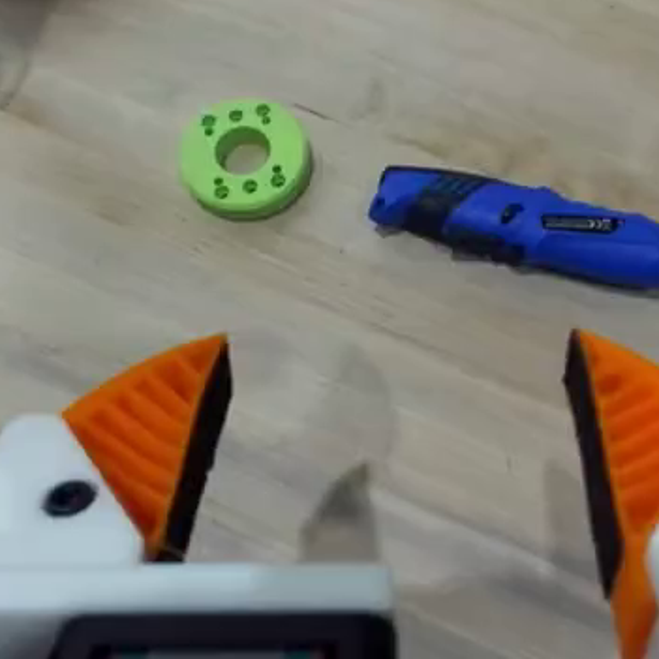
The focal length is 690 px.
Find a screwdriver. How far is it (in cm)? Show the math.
Location: (532, 222)
Edges: (535, 269), (552, 190)
Size in pixels = √((552 - 535)² + (269 - 190)²) = 81 px
Physical size ≈ 5.1 cm
Depth = focal length × physical size / size in pixels = 690 × 5.1 / 81 = 43.4 cm
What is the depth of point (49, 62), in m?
0.520
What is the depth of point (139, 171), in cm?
48.9
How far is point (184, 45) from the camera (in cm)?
52.3
